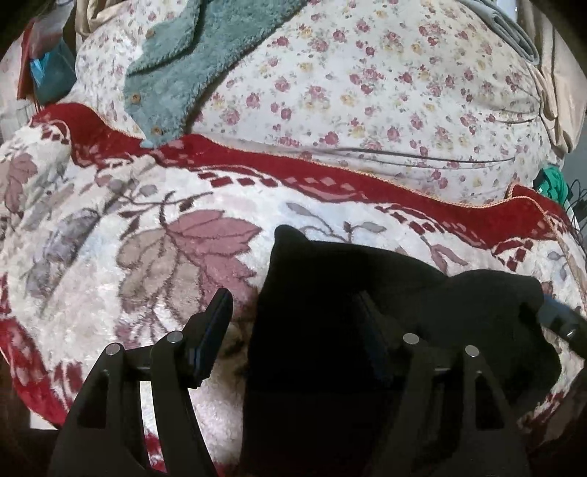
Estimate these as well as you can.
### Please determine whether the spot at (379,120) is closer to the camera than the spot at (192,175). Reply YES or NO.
NO.

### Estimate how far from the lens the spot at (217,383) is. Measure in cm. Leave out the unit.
12.6

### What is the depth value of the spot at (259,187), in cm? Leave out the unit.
28.3

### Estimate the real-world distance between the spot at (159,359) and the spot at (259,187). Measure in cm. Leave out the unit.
24.7

